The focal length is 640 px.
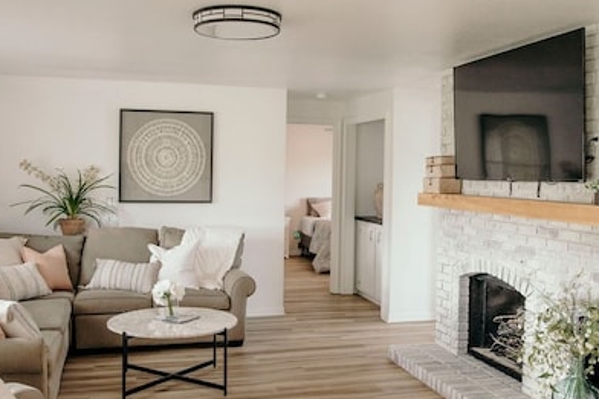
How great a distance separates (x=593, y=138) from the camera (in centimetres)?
358

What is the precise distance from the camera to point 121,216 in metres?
6.32

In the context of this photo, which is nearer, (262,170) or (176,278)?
(176,278)

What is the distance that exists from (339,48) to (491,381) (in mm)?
2498

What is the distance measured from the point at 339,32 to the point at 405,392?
2.46m

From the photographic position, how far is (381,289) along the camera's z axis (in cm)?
698

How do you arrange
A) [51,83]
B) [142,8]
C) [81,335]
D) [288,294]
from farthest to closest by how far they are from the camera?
[288,294] → [51,83] → [81,335] → [142,8]

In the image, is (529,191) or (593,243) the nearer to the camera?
(593,243)

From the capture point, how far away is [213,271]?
5666mm

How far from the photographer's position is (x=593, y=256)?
139 inches

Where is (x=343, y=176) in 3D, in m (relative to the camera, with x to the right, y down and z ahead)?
(0.52, -0.28, 7.66)

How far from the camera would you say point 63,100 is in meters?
6.15

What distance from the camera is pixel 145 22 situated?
3.73 meters

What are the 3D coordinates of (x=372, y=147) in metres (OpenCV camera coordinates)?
(0.90, -0.64, 7.84)

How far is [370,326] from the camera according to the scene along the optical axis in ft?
20.7

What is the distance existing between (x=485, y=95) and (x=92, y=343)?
3.57 metres

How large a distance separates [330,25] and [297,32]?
0.30 metres

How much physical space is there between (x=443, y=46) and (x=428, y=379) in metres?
2.32

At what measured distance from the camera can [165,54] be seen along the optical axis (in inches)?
188

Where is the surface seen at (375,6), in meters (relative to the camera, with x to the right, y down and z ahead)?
(0.39, -0.99, 3.27)

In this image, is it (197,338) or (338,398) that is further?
(197,338)

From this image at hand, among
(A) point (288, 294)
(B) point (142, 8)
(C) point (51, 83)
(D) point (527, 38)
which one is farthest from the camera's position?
(A) point (288, 294)

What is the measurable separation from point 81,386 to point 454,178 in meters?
3.10
